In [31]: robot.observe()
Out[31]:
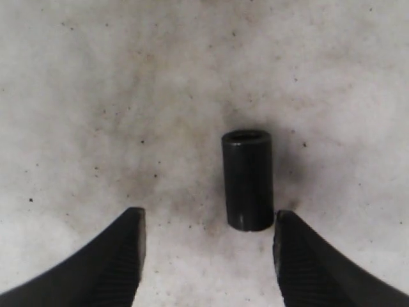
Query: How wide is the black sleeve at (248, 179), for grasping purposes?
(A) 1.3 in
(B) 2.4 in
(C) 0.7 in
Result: C
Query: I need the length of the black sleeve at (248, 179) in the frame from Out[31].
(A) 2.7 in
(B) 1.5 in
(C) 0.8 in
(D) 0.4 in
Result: B
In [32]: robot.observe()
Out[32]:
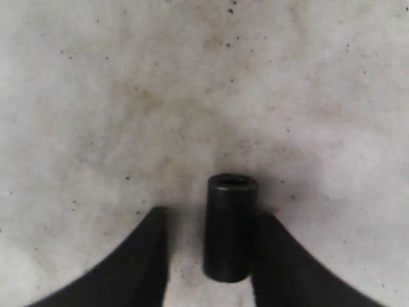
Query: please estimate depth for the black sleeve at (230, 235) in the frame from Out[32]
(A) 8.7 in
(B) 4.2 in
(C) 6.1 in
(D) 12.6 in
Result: B
